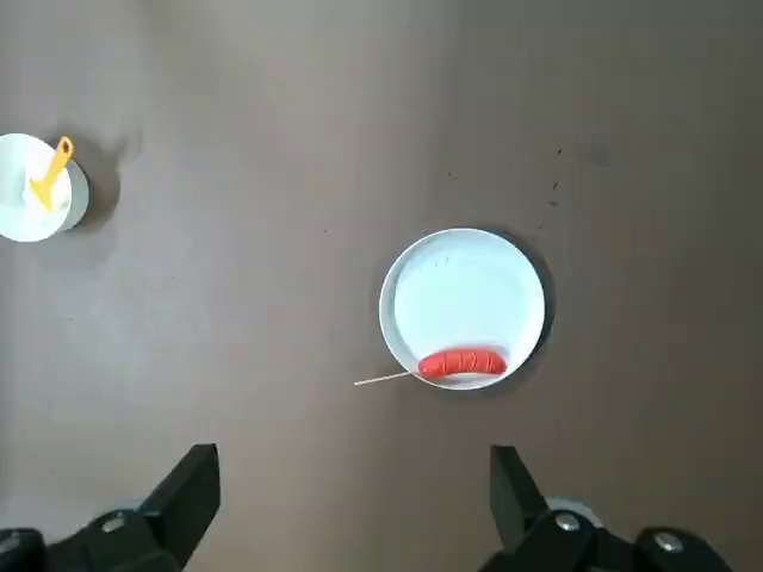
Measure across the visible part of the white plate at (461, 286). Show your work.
Physical size ≈ 18.4 cm
Edges: (379, 309), (544, 309)
Apparent size = 544 - 379 = 165 px
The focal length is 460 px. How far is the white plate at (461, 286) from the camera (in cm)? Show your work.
Distance = focal length · physical size / apparent size = 460 · 18.4 / 165 = 51.3 cm
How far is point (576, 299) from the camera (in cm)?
52.3
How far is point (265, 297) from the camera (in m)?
0.553
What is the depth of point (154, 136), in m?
0.539
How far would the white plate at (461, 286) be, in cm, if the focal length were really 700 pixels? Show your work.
Distance = focal length · physical size / apparent size = 700 · 18.4 / 165 = 78.1 cm
